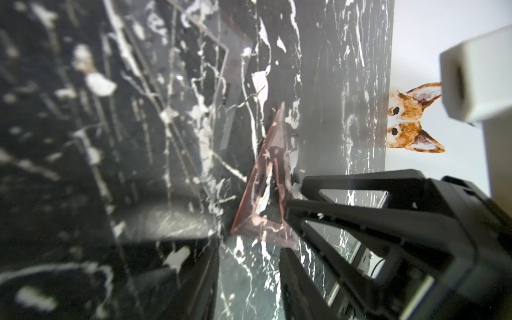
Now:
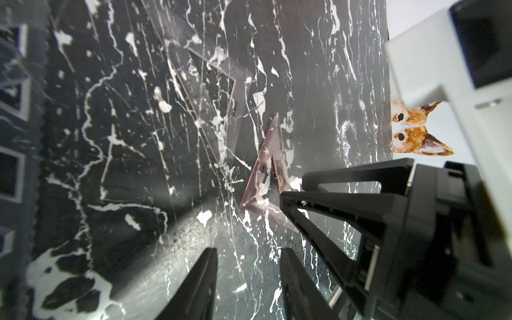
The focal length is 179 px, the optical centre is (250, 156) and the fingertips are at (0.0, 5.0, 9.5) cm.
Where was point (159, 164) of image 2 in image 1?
[91, 190]
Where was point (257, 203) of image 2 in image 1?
[252, 225]
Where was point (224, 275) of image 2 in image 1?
out of view
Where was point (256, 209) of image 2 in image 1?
[251, 232]
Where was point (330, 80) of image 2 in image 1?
[340, 63]
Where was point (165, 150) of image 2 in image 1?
[104, 164]
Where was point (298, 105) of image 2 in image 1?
[305, 93]
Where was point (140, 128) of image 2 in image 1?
[44, 125]
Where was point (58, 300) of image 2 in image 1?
out of view
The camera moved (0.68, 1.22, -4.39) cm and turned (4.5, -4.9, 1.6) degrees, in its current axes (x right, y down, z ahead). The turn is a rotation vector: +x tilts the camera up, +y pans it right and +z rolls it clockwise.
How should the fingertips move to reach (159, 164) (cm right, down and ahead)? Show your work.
Same point in image 1: (91, 190)
Lens distortion: small
Corrected for the turn = (91, 190) rotated by (-4.5, 4.9, -1.6) degrees = (115, 206)
Parallax in x = 115 − 159 = -44 px
Pixels from centre = 115 − 250 = -135 px
Depth = (focal length × move right − pixels from centre × move ahead) / parallax = (179 × 0.68 − (-135) × (-4.39)) / (-44) = (121.72 − 592.65) / (-44) = -470.93 / (-44) = 10.7 cm
Right of the camera = (x − centre x) × depth / focal length = (159 − 250) × 10.7 / 179 = -5.4 cm
Down from the camera = (y − centre y) × depth / focal length = (164 − 156) × 10.7 / 179 = 0.5 cm
Offset = (right, down, depth) − fingertips = (-5.4, 0.5, 10.7) − (0.0, 5.0, 9.5) = (-5.4, -4.5, 1.2) cm
Would closing now pinch that exact spot? no
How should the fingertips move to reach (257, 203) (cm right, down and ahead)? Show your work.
Same point in image 1: (252, 225)
Lens distortion: small
Corrected for the turn = (252, 225) rotated by (-4.5, 4.9, -1.6) degrees = (270, 242)
Parallax in y = 242 − 203 = 39 px
Pixels from centre = 242 − 156 = 86 px
Depth = (focal length × move down − pixels from centre × move ahead) / parallax = (179 × 1.22 − 86 × (-4.39)) / 39 = (218.38 − (-377.54)) / 39 = 595.92 / 39 = 15.3 cm
Right of the camera ≈ 0.6 cm
Down from the camera ≈ 3.8 cm
Offset = (right, down, depth) − fingertips = (0.6, 3.8, 15.3) − (0.0, 5.0, 9.5) = (0.6, -1.2, 5.8) cm
Would closing now pinch that exact spot? no
